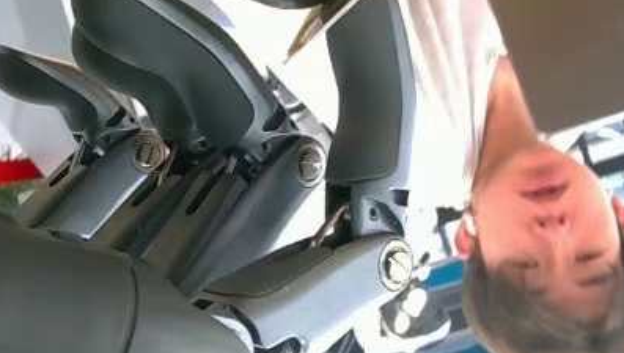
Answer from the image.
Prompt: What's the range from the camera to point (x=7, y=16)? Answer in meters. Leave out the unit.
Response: 1.443

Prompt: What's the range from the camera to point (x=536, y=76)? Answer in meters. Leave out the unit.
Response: 0.333

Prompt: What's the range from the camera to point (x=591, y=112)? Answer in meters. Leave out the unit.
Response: 0.324

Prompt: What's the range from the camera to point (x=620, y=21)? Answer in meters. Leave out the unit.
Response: 0.326

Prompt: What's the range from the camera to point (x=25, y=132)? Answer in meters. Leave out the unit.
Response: 1.471

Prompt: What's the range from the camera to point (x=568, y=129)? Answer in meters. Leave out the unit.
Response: 0.326

